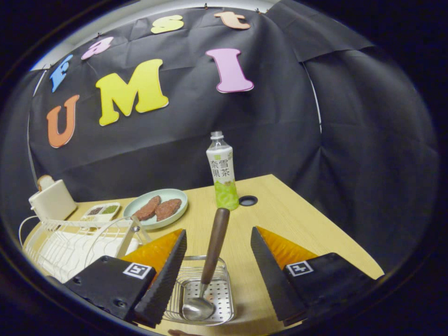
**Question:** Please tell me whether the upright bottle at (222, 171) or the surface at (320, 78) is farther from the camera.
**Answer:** As for the upright bottle at (222, 171) and the surface at (320, 78), the farther away is the surface at (320, 78).

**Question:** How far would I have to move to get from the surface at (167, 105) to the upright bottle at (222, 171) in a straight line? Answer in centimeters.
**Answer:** The distance separating the surface at (167, 105) and the upright bottle at (222, 171) is roughly 41.7 cm.

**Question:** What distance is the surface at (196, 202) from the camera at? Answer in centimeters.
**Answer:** From where the picture was taken, the surface at (196, 202) is about 44.6 cm away.

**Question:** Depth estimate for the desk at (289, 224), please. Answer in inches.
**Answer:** Looking through the camera, the desk at (289, 224) is about 11.0 in away.

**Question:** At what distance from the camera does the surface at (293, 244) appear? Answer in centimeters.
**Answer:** The camera sees the surface at (293, 244) at a depth of 9.8 cm.

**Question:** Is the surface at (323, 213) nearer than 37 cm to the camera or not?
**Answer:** no

